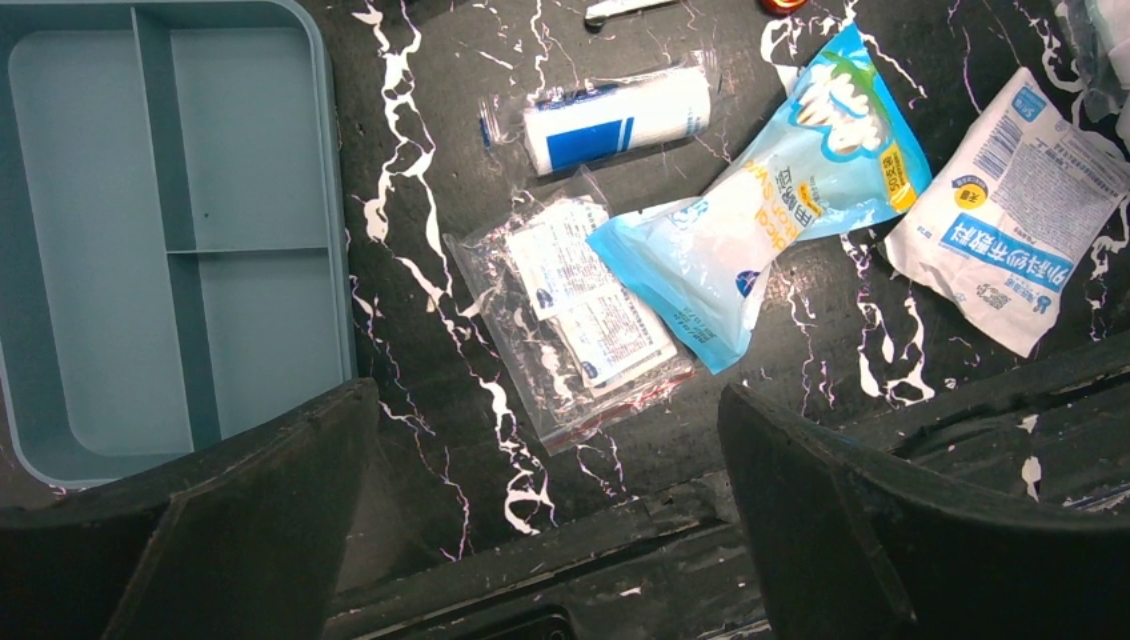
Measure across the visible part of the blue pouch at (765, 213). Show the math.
Physical span ≈ 15.8 cm
Opposite edges: (651, 308), (897, 106)
Apparent span = √((897 - 651)² + (308 - 106)²) = 318 px
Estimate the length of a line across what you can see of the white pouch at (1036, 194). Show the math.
Physical span ≈ 10.5 cm
Opposite edges: (953, 303), (1086, 131)
Apparent span = √((1086 - 953)² + (303 - 131)²) = 217 px
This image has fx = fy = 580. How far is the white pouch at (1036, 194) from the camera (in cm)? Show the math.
Depth = focal length × physical span / apparent span = 580 × 10.5 / 217 = 28.1 cm
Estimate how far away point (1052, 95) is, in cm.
29.5
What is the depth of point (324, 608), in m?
0.118
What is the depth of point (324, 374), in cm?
29.3
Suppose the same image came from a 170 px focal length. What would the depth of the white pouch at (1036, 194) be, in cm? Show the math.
Depth = focal length × physical span / apparent span = 170 × 10.5 / 217 = 8.2 cm
